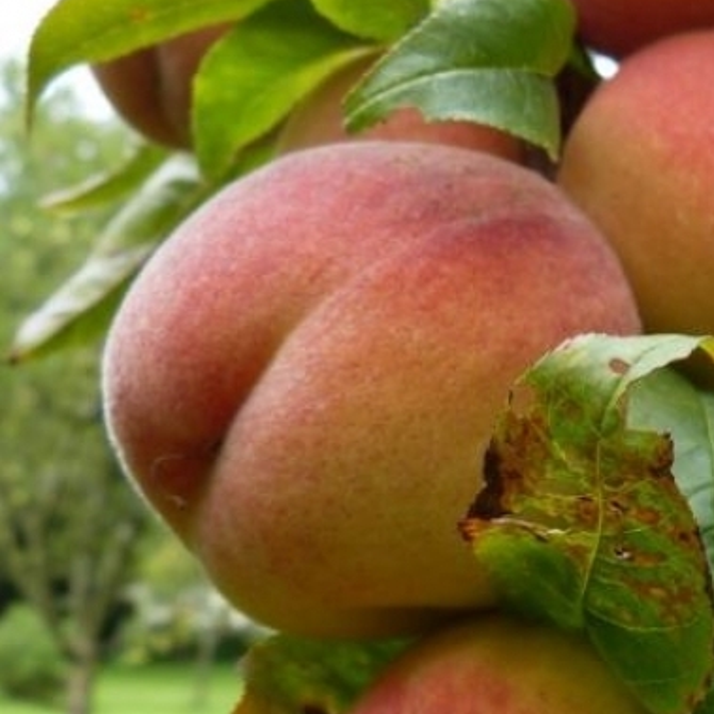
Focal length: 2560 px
depth from camera for the peach at column 345, row 372
Report lengths in millimetres. Answer in JSON.
Answer: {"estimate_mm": 360}
Checking: how far is the peach at column 345, row 372 from the leaf with brown spots at column 600, row 517 (millimetres)? Answer in JSON.
Answer: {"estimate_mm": 45}
the depth at the surface at column 319, row 513 (millimetres)? Answer in JSON.
Answer: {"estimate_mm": 359}
Please determine how far apart the surface at column 628, row 551 and the surface at column 266, row 189 are. Report lengths in millimetres. Answer in JSON.
Answer: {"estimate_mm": 83}
